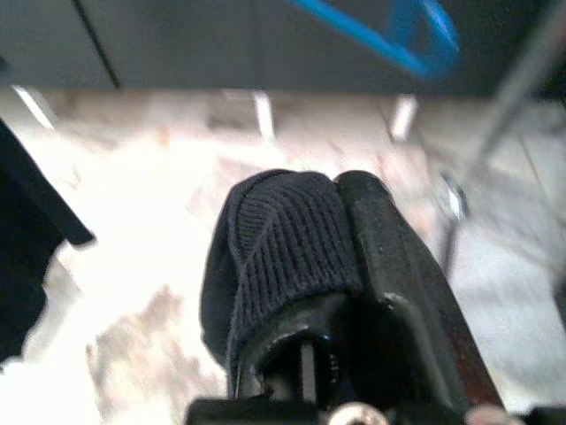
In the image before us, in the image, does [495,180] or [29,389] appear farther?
[495,180]

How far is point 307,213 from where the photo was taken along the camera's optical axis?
68 mm

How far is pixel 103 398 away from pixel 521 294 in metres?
0.933

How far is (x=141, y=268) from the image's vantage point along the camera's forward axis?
87.9cm

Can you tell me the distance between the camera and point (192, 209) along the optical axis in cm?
96.9

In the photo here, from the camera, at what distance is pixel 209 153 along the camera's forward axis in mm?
1074

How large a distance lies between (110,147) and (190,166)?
27.2cm

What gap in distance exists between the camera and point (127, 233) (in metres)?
0.935

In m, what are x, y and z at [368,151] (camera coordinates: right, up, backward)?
(0.249, 0.169, -1.055)

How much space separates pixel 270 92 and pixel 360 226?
84.6 cm

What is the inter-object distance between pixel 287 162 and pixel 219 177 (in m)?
0.201

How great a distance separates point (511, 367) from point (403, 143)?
62.5 cm

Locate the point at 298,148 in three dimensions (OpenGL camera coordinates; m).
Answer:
(0.045, 0.182, -1.073)

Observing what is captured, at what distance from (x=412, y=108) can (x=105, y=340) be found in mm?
934

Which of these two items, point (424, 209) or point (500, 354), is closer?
point (500, 354)

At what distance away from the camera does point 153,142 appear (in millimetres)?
1110

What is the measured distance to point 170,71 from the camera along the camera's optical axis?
84.9 cm

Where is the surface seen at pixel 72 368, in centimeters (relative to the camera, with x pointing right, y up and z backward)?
(-44.7, -33.8, -75.8)

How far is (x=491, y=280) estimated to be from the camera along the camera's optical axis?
83.7 cm

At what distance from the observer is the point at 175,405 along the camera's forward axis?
0.710 metres

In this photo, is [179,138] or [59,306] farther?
[179,138]
